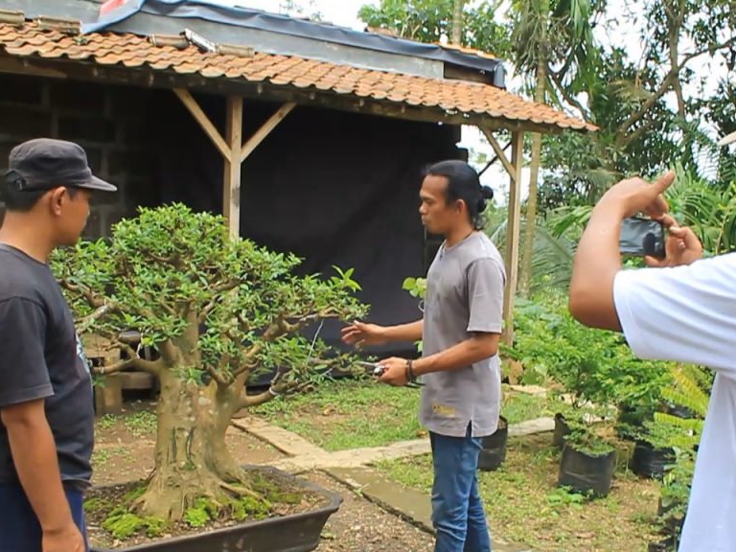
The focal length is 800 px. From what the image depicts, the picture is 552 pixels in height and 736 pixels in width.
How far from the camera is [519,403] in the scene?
731 centimetres

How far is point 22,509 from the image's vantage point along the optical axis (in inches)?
88.1

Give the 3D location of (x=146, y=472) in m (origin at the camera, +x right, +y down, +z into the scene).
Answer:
(-1.48, 1.32, 5.43)

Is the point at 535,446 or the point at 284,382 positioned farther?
the point at 535,446

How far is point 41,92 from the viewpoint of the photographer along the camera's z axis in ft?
23.6

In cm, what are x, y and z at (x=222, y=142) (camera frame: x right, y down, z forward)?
(-123, -114, 687)

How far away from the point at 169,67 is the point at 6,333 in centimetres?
448

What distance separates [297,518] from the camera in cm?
352

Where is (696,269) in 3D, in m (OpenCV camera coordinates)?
(0.52, -0.01, 1.24)

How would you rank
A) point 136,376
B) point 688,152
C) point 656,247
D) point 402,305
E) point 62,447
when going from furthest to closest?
1. point 688,152
2. point 402,305
3. point 136,376
4. point 62,447
5. point 656,247

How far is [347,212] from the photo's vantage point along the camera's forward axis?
8437 mm

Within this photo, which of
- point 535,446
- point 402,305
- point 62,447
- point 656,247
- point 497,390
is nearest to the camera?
point 656,247

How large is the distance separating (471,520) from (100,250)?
1.99m

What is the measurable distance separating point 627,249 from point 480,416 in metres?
1.44

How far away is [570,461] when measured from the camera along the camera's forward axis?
5.12 meters

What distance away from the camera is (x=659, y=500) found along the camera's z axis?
472 cm

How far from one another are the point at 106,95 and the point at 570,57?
770 cm

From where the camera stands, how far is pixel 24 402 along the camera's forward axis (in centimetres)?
207

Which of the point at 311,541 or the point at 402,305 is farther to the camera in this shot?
the point at 402,305

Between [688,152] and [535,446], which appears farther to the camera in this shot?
[688,152]

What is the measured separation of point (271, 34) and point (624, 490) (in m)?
5.60

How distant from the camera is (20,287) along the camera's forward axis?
6.89 feet

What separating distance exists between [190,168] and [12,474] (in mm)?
5729
